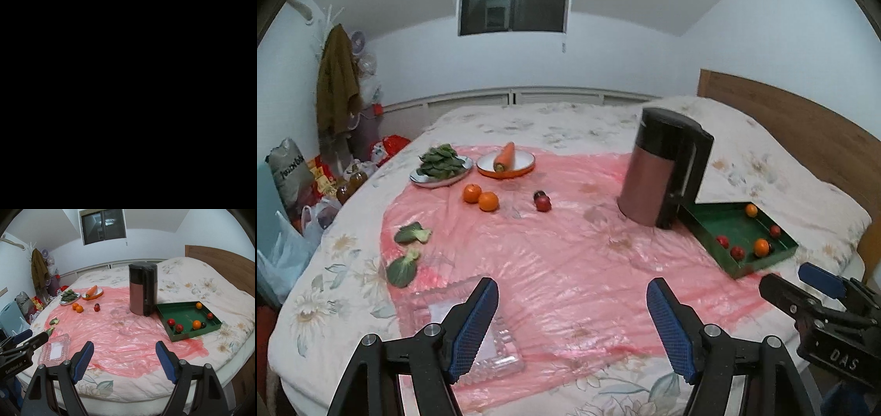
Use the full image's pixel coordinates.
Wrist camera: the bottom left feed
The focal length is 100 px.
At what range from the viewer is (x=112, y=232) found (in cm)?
151.1

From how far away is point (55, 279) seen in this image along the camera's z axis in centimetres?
180.4

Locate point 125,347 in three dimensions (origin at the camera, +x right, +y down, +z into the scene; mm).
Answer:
(2, 101, 302)

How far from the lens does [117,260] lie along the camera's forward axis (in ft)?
6.150

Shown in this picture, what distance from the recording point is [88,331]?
1.279 ft

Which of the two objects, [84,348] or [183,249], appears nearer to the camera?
[84,348]

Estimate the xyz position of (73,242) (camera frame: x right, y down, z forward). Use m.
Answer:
(-1.138, -1.634, 1.508)

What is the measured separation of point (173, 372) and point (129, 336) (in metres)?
0.281

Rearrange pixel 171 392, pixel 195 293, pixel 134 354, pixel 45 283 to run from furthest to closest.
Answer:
1. pixel 45 283
2. pixel 195 293
3. pixel 134 354
4. pixel 171 392

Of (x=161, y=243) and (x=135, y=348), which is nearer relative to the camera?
(x=135, y=348)

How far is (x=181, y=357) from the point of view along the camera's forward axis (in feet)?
0.761

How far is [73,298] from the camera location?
0.649m

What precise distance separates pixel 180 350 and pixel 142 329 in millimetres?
164

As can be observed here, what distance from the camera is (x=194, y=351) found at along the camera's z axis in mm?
233

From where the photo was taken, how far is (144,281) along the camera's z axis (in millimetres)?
374

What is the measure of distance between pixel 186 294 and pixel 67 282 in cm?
248.5

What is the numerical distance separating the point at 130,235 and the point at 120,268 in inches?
37.62
